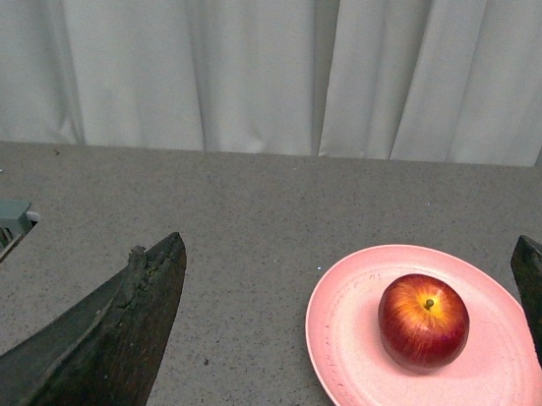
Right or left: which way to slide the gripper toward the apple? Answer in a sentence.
To center on the apple, the arm must translate right.

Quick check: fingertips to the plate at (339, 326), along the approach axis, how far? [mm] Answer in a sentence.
Looking down the gripper's axis, the fingertips are behind the plate by 190mm.

